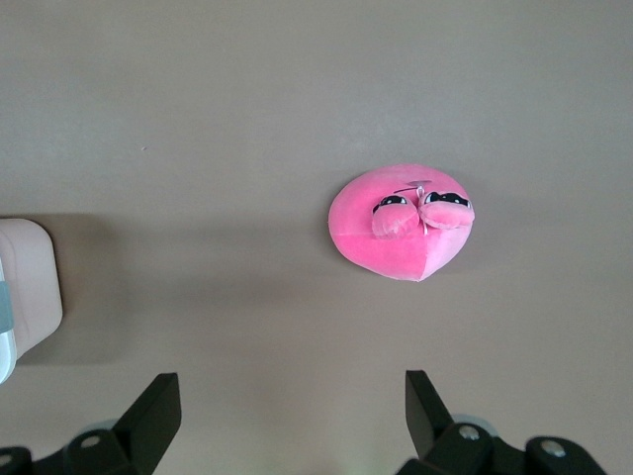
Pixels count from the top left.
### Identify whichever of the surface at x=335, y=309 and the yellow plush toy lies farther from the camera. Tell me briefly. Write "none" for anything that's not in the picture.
none

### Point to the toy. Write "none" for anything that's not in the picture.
x=400, y=223

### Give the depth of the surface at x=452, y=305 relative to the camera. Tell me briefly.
Roughly 605 millimeters from the viewpoint.

